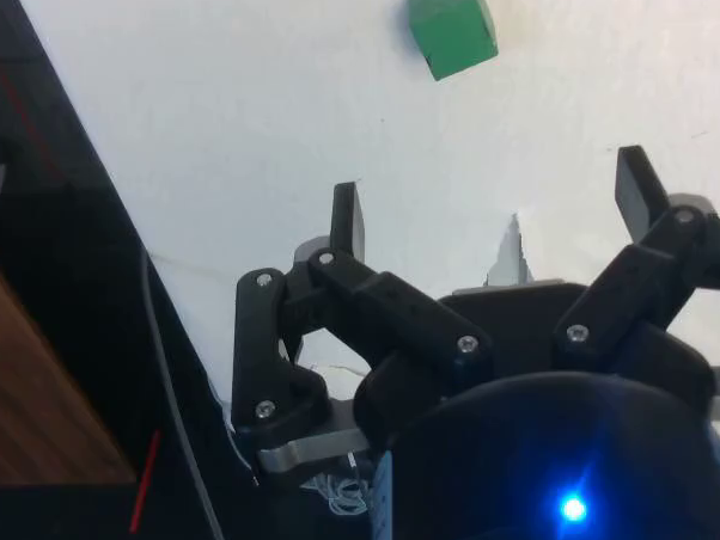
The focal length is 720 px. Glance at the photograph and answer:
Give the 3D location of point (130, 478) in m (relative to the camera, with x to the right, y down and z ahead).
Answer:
(-0.351, 0.321, 1.125)

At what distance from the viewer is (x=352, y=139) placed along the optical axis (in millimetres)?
638

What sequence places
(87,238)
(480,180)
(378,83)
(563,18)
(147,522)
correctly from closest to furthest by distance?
(563,18)
(378,83)
(480,180)
(147,522)
(87,238)

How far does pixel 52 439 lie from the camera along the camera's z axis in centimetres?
104.8

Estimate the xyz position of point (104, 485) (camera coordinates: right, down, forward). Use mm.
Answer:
(-399, 338, 1148)

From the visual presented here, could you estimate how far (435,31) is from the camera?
511 mm

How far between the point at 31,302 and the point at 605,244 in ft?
4.261

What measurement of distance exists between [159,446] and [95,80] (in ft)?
2.480

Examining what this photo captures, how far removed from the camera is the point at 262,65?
0.590 metres

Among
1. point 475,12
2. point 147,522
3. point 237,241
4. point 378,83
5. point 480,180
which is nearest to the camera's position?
point 475,12

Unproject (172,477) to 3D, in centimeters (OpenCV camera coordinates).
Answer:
(-30.0, 33.3, 117.2)

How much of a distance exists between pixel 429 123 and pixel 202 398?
30.31 inches

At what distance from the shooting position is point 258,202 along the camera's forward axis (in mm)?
696

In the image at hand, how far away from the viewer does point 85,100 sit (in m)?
0.624

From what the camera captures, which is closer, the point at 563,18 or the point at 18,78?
the point at 563,18

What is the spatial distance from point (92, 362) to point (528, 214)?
1.059m

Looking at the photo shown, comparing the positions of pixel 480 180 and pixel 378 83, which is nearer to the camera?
pixel 378 83

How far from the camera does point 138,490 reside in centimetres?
114.9

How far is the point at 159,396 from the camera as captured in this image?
4.214 feet

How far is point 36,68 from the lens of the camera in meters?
1.506

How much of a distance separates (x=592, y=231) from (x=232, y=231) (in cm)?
35.2

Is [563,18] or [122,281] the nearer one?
[563,18]

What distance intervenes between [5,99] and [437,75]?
132.2 cm
